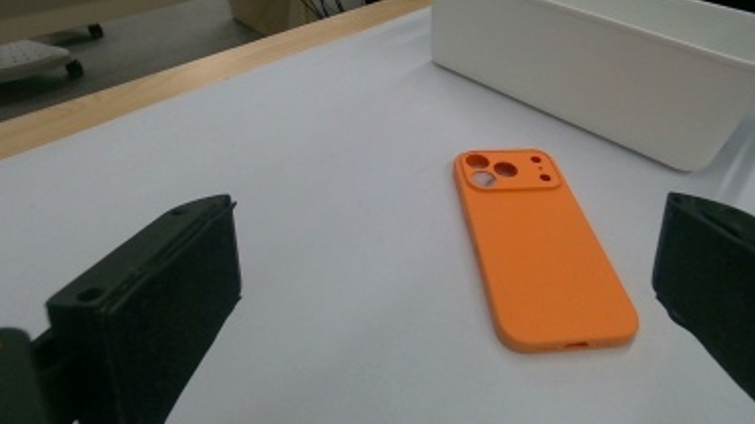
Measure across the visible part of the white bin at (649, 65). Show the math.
Physical span: about 25.1 cm
Edges: (432, 21), (754, 100)
Span in pixels = sqrt((754 - 432)^2 + (100 - 21)^2) = 332 px
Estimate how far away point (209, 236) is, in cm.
7.4
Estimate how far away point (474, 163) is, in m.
0.315
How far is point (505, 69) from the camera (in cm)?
38.0
